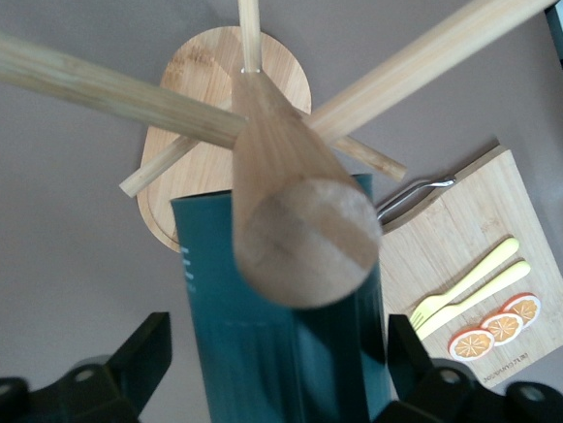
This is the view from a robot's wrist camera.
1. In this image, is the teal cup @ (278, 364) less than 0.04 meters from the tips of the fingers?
Nope
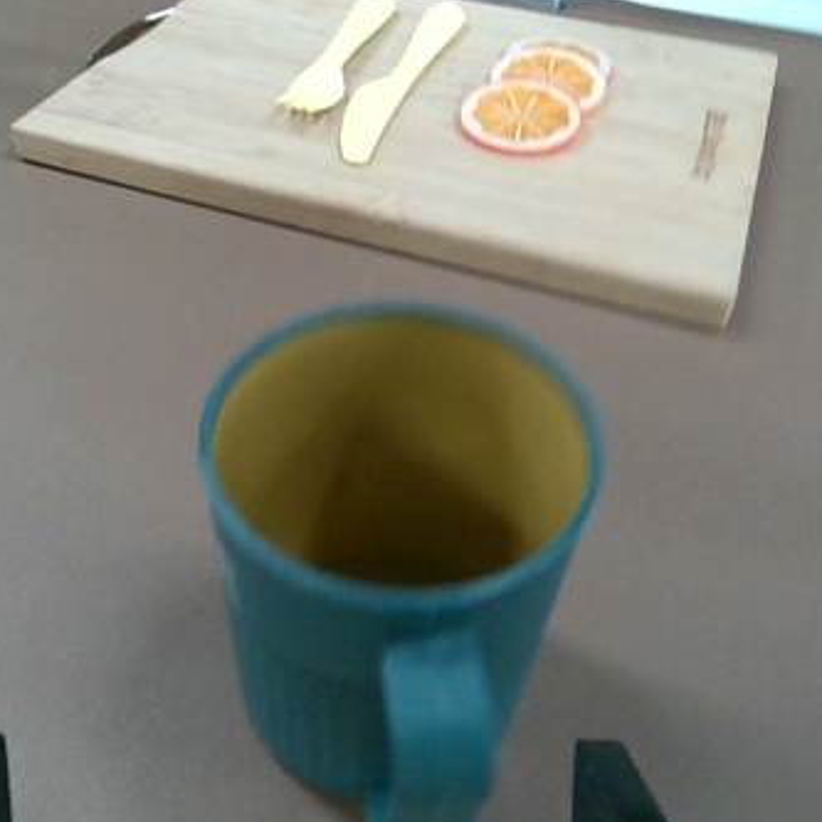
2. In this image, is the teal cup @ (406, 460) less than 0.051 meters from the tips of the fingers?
Nope
